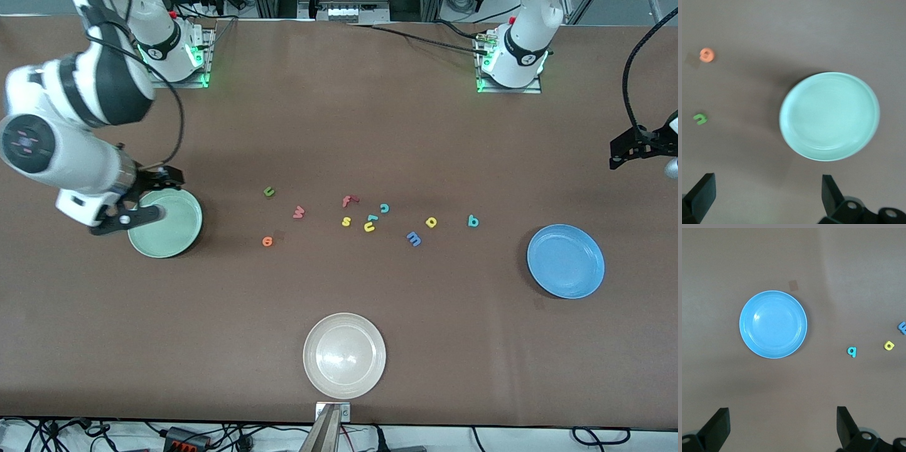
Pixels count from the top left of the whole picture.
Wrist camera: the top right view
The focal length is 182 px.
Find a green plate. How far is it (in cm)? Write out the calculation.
Position in the image: (829, 115)
Edges: (779, 116), (879, 116)
Size in pixels = 879 - 779 = 100 px
Physical size ~ 20.2 cm
Depth = focal length * physical size / size in pixels = 182 * 20.2 / 100 = 36.8 cm
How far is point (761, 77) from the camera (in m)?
0.372
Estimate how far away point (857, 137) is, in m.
0.392
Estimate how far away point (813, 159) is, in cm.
40.3
